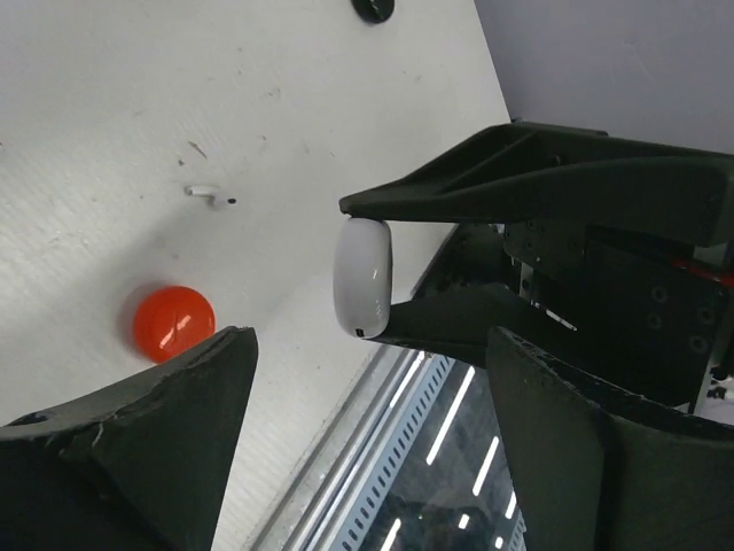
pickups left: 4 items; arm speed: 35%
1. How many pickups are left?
4 items
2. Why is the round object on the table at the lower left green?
It isn't green; it's red-orange.
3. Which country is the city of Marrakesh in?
Morocco
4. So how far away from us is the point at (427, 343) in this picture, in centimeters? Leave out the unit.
18.2
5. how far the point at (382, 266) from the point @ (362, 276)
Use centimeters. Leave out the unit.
0.8
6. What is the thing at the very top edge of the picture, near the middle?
A small, shiny black rounded object
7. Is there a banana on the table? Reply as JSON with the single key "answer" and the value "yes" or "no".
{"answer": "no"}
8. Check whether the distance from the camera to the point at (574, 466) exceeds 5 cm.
yes
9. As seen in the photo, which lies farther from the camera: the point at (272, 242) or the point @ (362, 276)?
point at (272, 242)
